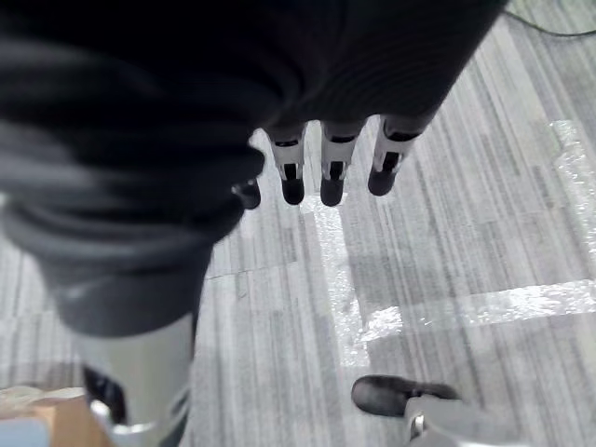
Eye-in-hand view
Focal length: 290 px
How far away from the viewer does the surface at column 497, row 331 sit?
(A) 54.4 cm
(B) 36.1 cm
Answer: A
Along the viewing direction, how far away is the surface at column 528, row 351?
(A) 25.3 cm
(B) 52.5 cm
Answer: B
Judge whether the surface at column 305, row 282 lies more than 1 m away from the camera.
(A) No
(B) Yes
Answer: A
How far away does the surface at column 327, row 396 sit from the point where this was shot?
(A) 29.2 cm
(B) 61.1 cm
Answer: B
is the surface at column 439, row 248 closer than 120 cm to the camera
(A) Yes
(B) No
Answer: A
